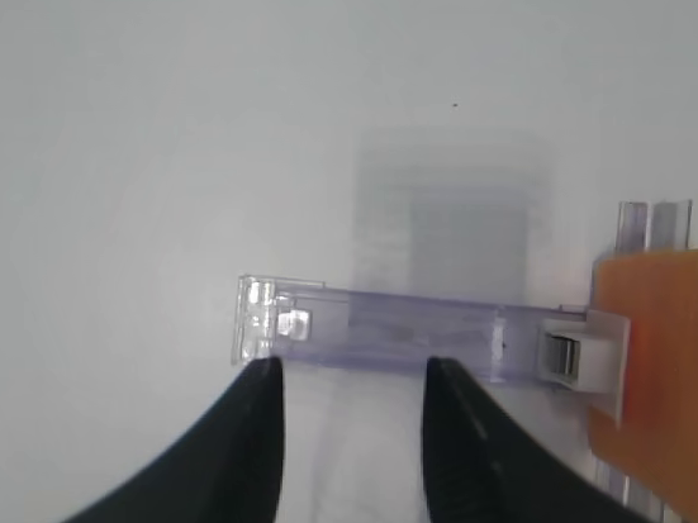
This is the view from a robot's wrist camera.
- how about point 406,359, is it farther than 63 cm from the camera
- no
- how about point 398,423, is it farther than 10 cm from the camera
- yes
- how about point 166,76, is it farther than 50 cm from the camera
- no
